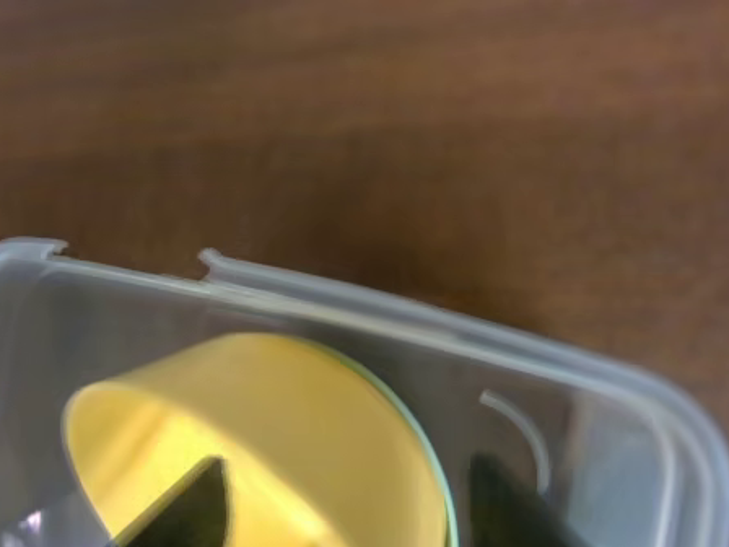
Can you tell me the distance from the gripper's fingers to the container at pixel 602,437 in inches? 5.0 inches.
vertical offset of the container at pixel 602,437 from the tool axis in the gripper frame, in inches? Down: 2.0 inches.
